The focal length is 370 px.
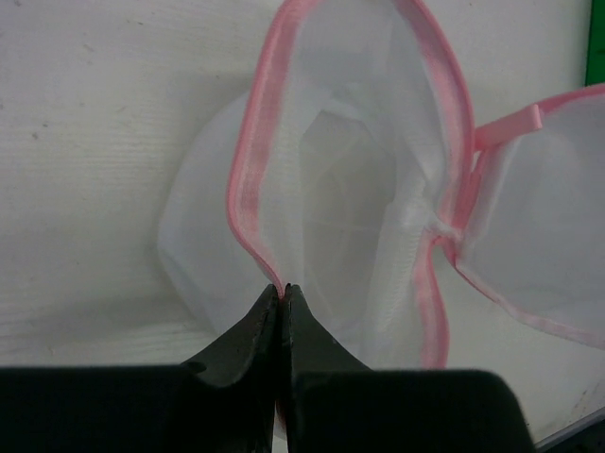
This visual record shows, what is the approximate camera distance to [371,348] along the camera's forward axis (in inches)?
10.15

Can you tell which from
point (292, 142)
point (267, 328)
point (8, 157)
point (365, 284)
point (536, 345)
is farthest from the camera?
point (536, 345)

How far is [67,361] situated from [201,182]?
112 mm

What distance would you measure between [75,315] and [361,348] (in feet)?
0.579

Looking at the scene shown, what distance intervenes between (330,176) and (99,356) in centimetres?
16.7

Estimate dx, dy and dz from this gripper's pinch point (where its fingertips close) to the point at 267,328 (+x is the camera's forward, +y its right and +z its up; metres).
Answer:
(-0.051, -0.002, -0.002)

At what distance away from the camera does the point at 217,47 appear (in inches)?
8.09

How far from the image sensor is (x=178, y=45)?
0.195 metres

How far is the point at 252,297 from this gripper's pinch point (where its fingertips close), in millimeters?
81

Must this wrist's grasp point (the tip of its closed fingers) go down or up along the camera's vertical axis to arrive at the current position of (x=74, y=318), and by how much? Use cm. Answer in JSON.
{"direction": "down", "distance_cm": 2.0}

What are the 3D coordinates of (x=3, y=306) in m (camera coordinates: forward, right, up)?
(0.166, -0.139, -0.035)

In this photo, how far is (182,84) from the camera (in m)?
0.198

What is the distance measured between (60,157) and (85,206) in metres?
0.025

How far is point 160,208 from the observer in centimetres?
19.6

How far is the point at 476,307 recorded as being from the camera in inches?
12.82

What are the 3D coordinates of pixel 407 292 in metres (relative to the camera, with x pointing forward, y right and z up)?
(0.258, 0.070, -0.044)

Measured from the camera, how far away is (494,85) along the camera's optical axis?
0.319 meters

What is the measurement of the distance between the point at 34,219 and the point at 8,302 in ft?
0.130

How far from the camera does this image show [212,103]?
206 mm

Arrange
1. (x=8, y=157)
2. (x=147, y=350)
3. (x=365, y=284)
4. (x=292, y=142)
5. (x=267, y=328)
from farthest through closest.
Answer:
(x=365, y=284)
(x=292, y=142)
(x=147, y=350)
(x=8, y=157)
(x=267, y=328)

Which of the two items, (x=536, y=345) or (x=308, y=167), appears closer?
(x=308, y=167)

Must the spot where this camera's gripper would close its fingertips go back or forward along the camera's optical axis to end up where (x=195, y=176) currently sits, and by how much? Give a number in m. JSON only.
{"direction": "forward", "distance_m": 0.055}

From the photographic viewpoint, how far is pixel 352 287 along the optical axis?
9.94 inches

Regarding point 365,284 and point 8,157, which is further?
point 365,284

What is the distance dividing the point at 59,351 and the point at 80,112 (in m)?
0.117

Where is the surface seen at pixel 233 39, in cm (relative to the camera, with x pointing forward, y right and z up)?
(20.9, -4.3, 10.9)

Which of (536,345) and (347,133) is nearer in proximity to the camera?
(347,133)
